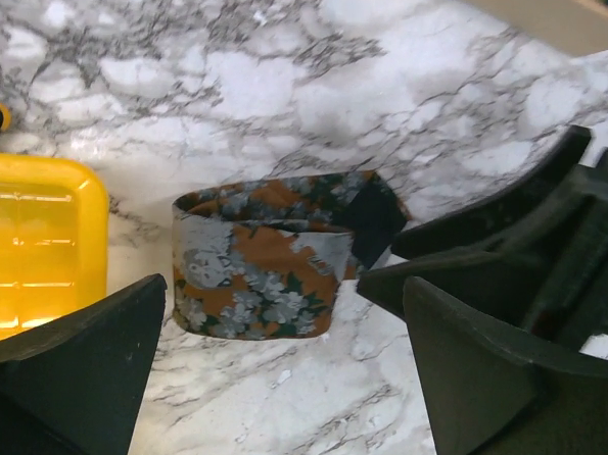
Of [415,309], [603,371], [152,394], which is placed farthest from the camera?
[152,394]

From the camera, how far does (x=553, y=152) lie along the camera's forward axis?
0.667 ft

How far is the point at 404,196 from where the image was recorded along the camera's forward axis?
0.309m

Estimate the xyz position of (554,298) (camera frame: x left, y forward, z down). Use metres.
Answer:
(-0.097, 0.153, 0.027)

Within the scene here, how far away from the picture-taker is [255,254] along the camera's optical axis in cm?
21.1

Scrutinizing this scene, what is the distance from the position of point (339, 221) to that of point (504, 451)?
0.213 m

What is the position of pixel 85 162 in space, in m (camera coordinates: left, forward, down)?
(0.125, 0.228, -0.037)

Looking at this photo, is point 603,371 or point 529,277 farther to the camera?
point 529,277

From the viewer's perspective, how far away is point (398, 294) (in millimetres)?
207

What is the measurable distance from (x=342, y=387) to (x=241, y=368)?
86 millimetres

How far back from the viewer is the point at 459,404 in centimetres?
9.7

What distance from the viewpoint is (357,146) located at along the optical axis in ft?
0.946

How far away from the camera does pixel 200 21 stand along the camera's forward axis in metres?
0.239

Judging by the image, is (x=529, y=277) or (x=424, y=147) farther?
(x=424, y=147)

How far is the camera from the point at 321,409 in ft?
1.013

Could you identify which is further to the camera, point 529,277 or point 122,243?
point 122,243

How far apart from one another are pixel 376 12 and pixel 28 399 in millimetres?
293

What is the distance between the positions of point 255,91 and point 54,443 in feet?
0.723

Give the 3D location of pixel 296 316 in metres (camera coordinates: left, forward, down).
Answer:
(0.004, 0.225, 0.050)

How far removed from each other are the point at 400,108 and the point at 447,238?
0.361ft

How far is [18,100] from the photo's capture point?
0.212 m

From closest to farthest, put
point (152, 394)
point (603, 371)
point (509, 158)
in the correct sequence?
1. point (603, 371)
2. point (152, 394)
3. point (509, 158)

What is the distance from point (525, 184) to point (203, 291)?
0.586 feet
